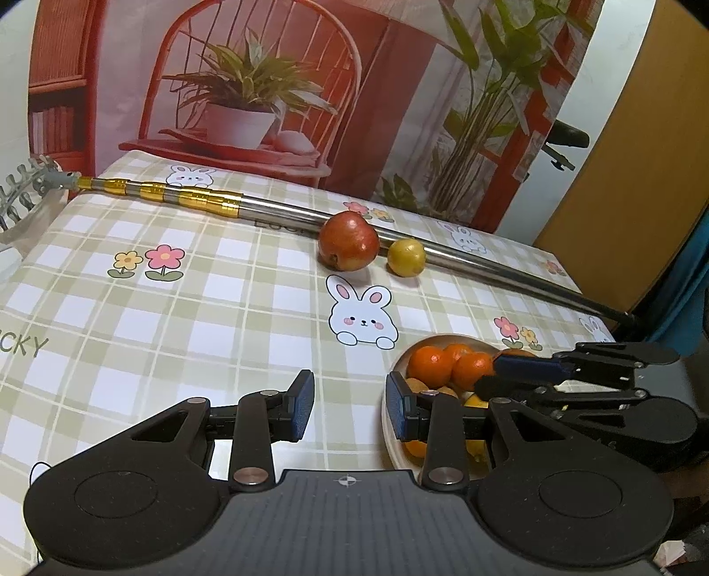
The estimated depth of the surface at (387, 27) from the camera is 44.3cm.
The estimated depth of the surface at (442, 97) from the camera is 56.1cm.
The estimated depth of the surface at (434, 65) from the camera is 51.0cm.
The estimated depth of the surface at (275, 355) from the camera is 25.4cm.
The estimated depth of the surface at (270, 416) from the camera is 9.5cm.
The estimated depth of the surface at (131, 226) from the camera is 29.4cm.
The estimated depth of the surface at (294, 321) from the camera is 28.5cm.
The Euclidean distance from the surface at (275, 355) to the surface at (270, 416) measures 16.2cm.
